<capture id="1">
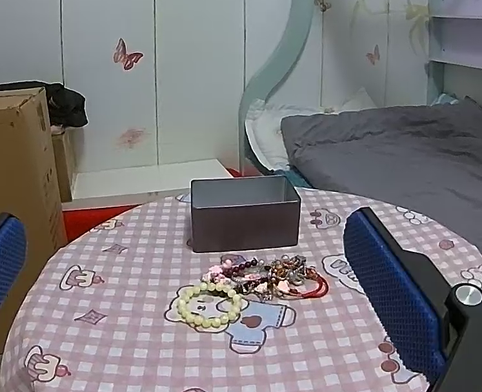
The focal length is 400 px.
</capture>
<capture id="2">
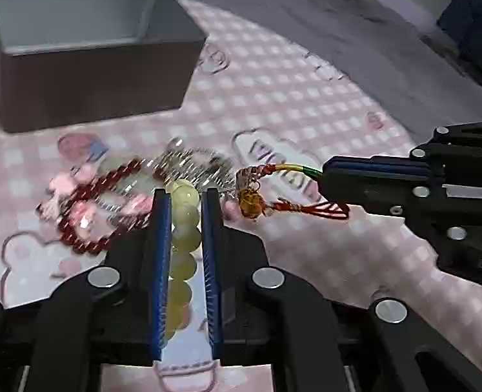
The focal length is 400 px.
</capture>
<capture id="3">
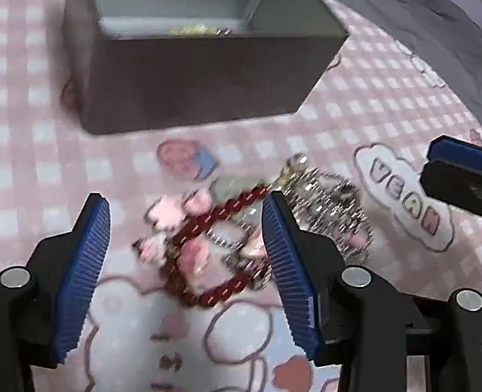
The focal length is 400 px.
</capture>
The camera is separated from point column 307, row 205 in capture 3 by 0.2 meters.
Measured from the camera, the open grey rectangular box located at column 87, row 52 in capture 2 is 0.2 meters away.
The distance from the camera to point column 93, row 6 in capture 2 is 0.3 meters.
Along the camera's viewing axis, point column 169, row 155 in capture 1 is 1.7 meters out.
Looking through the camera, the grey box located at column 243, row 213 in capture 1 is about 0.5 meters away.
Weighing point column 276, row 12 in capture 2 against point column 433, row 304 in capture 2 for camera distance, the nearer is point column 433, row 304 in capture 2.
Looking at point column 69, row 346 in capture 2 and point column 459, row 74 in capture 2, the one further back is point column 459, row 74 in capture 2.
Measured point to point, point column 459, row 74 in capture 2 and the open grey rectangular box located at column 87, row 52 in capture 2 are 1.2 meters apart.
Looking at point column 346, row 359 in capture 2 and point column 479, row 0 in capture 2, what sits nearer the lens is point column 346, row 359 in capture 2.
